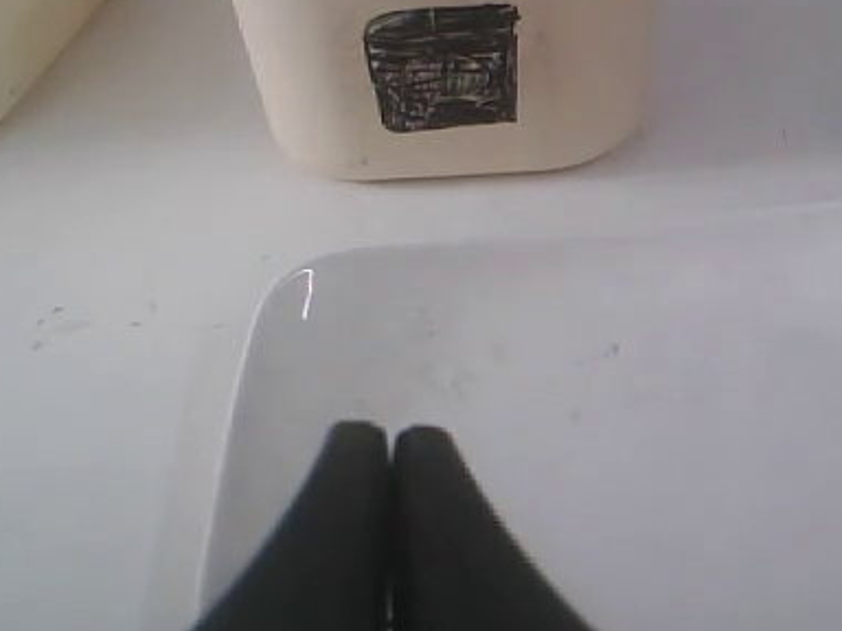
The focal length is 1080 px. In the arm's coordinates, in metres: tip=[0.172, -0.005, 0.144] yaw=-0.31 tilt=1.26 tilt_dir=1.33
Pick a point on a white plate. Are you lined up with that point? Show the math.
White plate: pixel (786, 439)
Where the gripper would land, going straight down: below the picture
Error right in the picture ~ 0.093 m
Error up in the picture ~ 0.133 m
Picture right, in the arm's axes = (cos(yaw), sin(yaw)) = (cos(-0.31), sin(-0.31)) = (0.952, -0.305)
Picture up, in the arm's axes = (-sin(yaw), cos(yaw)) = (0.305, 0.952)
Move = error right * picture right + error up * picture up = 0.093 * (0.952, -0.305) + 0.133 * (0.305, 0.952) = (0.129, 0.098) m
Target = tip + move = (0.172, -0.005) + (0.129, 0.098) = (0.301, 0.093) m
Distance to move = sqrt(0.129**2 + 0.098**2) = 0.162 m
Lined up (within 0.02 m)? 0.162 >= 0.02, so no
